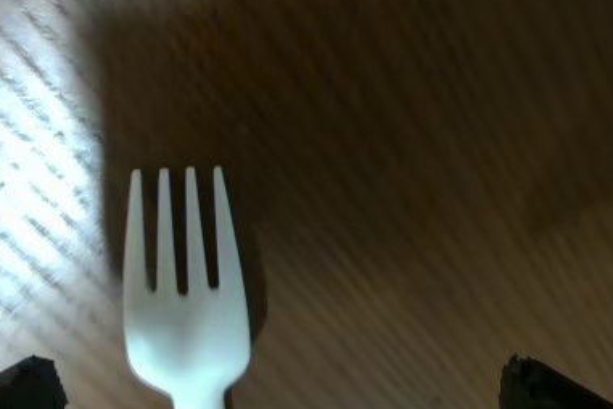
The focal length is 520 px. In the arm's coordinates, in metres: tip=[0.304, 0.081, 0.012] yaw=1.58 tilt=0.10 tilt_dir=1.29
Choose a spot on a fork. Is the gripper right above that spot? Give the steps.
Fork: pixel (187, 330)
Spot straight below the gripper: (261, 295)
Gap right in the picture ≈ -0.016 m
Gap up in the picture ≈ -0.001 m
Picture right, in the arm's axes = (cos(yaw), sin(yaw)) = (cos(1.58), sin(1.58)) = (-0.009, 1.000)
Picture up, in the arm's axes = (-sin(yaw), cos(yaw)) = (-1.000, -0.009)
Move = gap right × picture right + gap up × picture up = -0.016 × (-0.009, 1.000) + (-0.001) × (-1.000, -0.009) = (0.001, -0.016) m
Goal = tip + move = (0.304, 0.081) + (0.001, -0.016) = (0.305, 0.065) m
Distance to move = √(0.001² + (-0.016)²) = 0.016 m
Lined up (within 0.02 m)? 0.016 < 0.02, so yes
